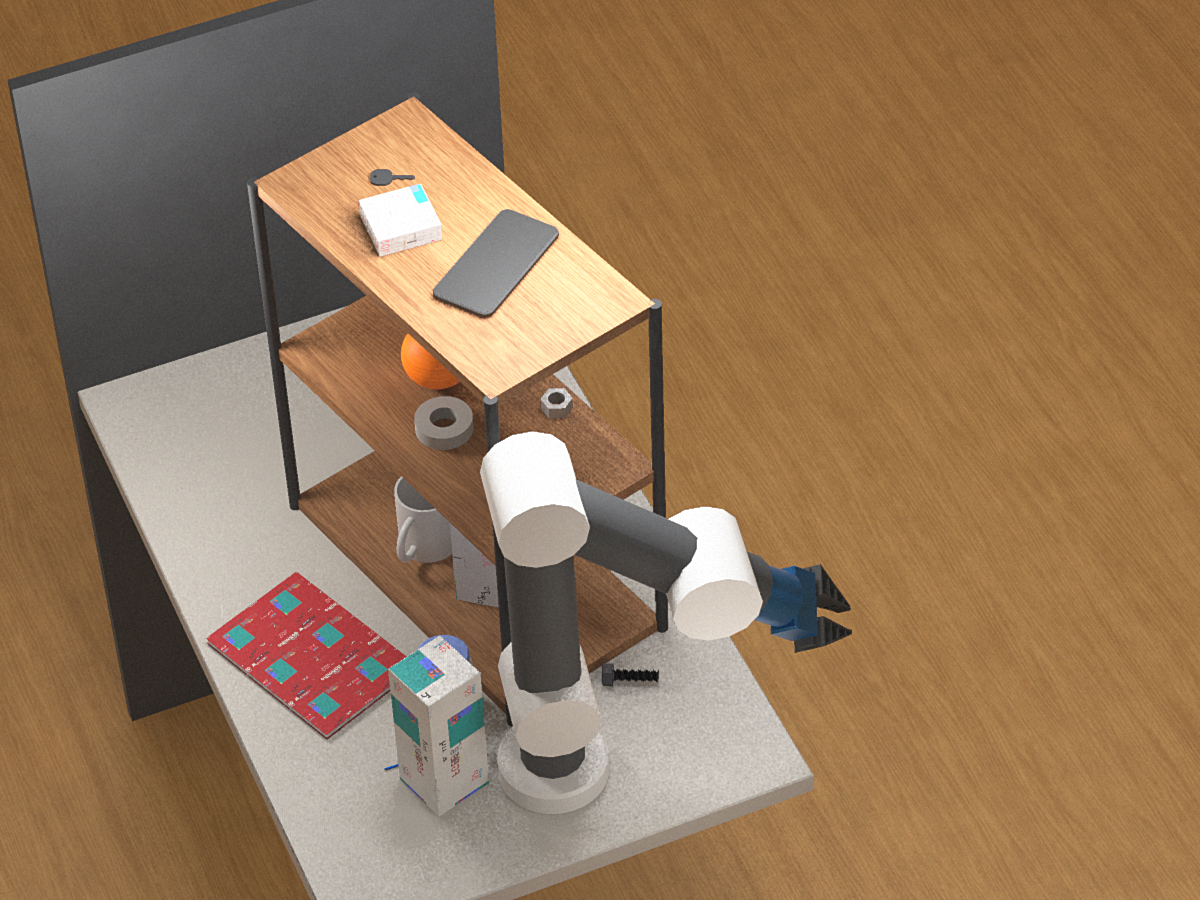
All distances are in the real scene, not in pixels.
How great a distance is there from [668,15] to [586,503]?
7.987ft

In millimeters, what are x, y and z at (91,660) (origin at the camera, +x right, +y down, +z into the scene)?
(-728, 301, 5294)

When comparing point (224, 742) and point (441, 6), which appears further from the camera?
point (224, 742)

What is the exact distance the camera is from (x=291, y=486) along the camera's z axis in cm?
454.8

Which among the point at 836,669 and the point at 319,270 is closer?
the point at 319,270

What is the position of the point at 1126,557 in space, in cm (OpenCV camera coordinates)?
(76.5, 15.6, 537.5)

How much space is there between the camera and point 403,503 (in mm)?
4495

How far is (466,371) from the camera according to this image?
13.033 ft

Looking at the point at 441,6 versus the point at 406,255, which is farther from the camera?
the point at 441,6

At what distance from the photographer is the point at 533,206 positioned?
13.602 ft

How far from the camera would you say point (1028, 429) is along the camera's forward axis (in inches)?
218.65

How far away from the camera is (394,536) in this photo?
14.844 feet

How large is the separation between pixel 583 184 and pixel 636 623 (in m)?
1.66

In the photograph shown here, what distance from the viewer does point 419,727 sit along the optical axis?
13.634ft

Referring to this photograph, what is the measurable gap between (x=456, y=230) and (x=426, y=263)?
0.06 metres

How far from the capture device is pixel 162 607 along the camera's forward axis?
5.08m

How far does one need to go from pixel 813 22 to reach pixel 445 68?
1.71 meters

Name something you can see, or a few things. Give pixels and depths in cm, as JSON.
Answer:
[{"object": "nut", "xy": [556, 397], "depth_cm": 429.9}, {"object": "box", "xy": [439, 725], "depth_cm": 414.0}]
